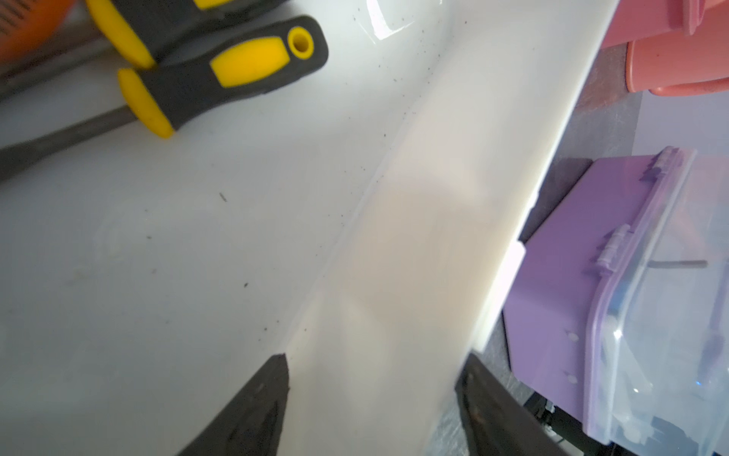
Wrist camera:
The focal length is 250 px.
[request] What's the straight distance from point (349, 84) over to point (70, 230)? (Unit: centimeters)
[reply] About 10.7 cm, straight-line.
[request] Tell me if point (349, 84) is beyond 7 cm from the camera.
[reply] yes
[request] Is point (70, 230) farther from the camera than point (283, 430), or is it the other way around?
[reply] Point (283, 430) is deeper.
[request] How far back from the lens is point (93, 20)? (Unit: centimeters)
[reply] That's 6.5 cm.
